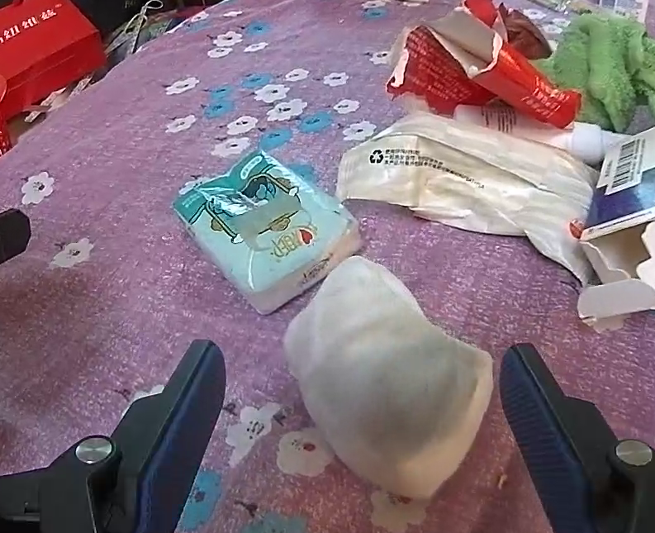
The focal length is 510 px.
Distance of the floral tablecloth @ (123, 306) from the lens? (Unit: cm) 21.2 centimeters
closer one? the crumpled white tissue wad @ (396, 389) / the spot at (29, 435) the crumpled white tissue wad @ (396, 389)
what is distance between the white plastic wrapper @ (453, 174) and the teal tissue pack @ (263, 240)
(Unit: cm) 8.5 centimeters
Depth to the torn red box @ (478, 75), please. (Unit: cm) 18.6 centimeters
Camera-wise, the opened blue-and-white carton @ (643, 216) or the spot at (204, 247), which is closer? the opened blue-and-white carton @ (643, 216)
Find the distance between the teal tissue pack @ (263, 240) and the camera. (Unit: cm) 20.0 centimeters
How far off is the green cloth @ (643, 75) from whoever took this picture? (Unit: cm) 20.3 centimeters
